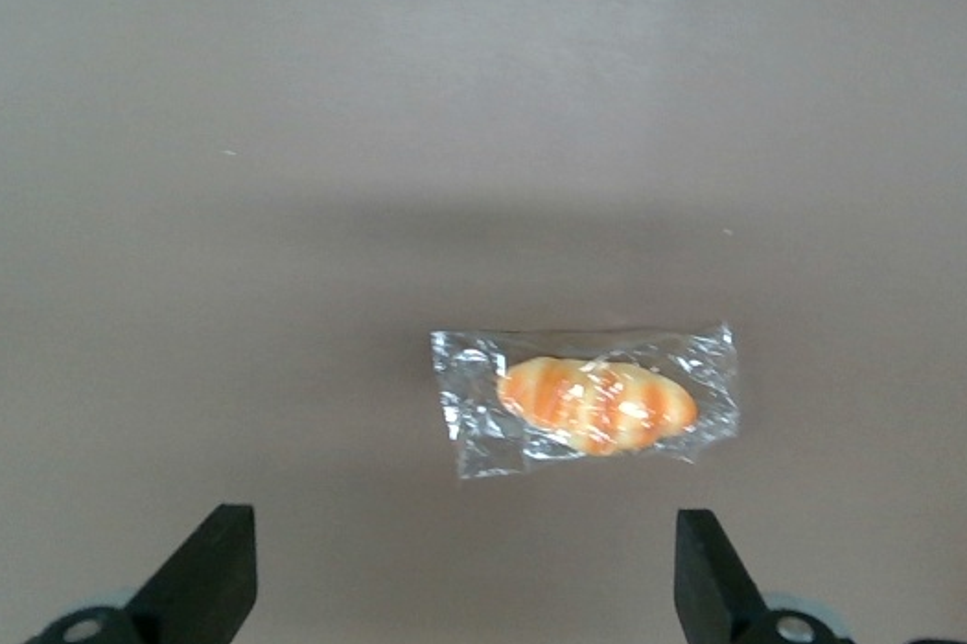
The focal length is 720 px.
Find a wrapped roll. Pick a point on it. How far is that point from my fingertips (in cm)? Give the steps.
Where the fingertips would meet: pixel (460, 483), depth ≈ 16.3 cm
Wrapped roll: pixel (592, 403), depth ≈ 45.9 cm
Forward = object depth - fingertip depth = 45.9 - 16.3 = 29.6 cm
Right of the fingertips ≈ 6.3 cm
Down from the fingertips ≈ 4.4 cm
Straight-line distance = √(forward² + right² + down²) = √(29.6² + 6.3² + 4.4²) = 30.6 cm
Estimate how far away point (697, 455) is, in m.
0.504
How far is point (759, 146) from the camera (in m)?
0.462
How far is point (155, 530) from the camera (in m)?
0.515
